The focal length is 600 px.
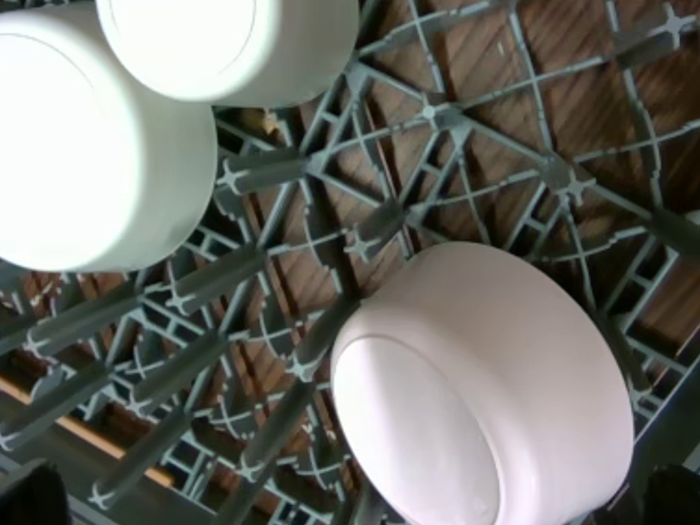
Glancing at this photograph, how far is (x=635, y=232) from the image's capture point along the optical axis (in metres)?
0.254

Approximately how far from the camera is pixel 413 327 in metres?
0.200

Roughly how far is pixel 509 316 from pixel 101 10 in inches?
6.11

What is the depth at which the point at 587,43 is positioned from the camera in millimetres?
254

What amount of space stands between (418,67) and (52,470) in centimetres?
22.9

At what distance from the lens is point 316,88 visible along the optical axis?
250 millimetres

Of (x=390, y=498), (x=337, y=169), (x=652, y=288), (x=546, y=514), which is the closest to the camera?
(x=546, y=514)

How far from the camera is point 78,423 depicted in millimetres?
346

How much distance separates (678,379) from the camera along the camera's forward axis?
0.878ft

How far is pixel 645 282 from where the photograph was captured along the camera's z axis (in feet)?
0.846

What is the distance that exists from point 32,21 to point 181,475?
0.246 m

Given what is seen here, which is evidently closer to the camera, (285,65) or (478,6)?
(285,65)

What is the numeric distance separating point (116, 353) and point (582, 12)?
0.942 feet

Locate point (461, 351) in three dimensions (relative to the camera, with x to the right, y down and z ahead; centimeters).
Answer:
(3.5, 2.8, 18.8)

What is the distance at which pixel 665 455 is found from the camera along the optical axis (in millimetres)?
249

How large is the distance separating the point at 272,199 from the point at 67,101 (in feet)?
0.359

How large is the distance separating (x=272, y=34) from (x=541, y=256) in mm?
160

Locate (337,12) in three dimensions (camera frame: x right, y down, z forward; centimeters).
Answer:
(-0.5, -9.1, 22.0)

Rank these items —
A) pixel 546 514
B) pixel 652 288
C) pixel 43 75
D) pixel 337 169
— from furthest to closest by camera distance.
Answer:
pixel 337 169
pixel 652 288
pixel 43 75
pixel 546 514

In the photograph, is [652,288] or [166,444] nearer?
[652,288]

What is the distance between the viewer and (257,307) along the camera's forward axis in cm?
31.9

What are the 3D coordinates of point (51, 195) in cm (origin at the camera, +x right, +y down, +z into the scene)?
(-11.3, -2.5, 22.9)

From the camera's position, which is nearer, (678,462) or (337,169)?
(678,462)
